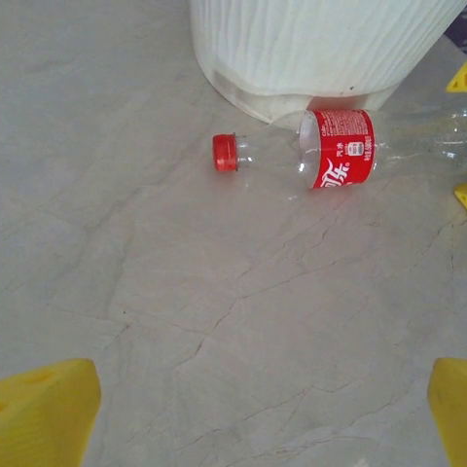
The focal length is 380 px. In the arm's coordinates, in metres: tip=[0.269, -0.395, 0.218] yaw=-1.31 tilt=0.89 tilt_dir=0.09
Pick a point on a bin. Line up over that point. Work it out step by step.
Bin: pixel (325, 40)
Going straight down, the gripper lands at: (205, 397)
Error right in the image ≈ 0.061 m
Error up in the image ≈ 0.223 m
Image right, in the arm's axes = (cos(yaw), sin(yaw)) = (cos(-1.31), sin(-1.31)) = (0.258, -0.966)
Image up, in the arm's axes = (-sin(yaw), cos(yaw)) = (0.966, 0.258)
Move = error right × image right + error up × image up = 0.061 × (0.258, -0.966) + 0.223 × (0.966, 0.258) = (0.231, -0.001) m
Target = tip + move = (0.269, -0.395) + (0.231, -0.001) = (0.500, -0.396) m
Length of the move = √(0.231² + (-0.001)²) = 0.231 m
Already lined up (within 0.02 m)? 0.231 ≥ 0.02, so no
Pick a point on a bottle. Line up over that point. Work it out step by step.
Bottle: pixel (344, 148)
Going straight down, the gripper lands at: (205, 397)
Error right in the image ≈ 0.096 m
Error up in the image ≈ 0.181 m
Image right, in the arm's axes = (cos(yaw), sin(yaw)) = (cos(-1.31), sin(-1.31)) = (0.258, -0.966)
Image up, in the arm's axes = (-sin(yaw), cos(yaw)) = (0.966, 0.258)
Move = error right × image right + error up × image up = 0.096 × (0.258, -0.966) + 0.181 × (0.966, 0.258) = (0.200, -0.046) m
Target = tip + move = (0.269, -0.395) + (0.200, -0.046) = (0.469, -0.441) m
Length of the move = √(0.200² + (-0.046)²) = 0.205 m
Already lined up (within 0.02 m)? 0.205 ≥ 0.02, so no
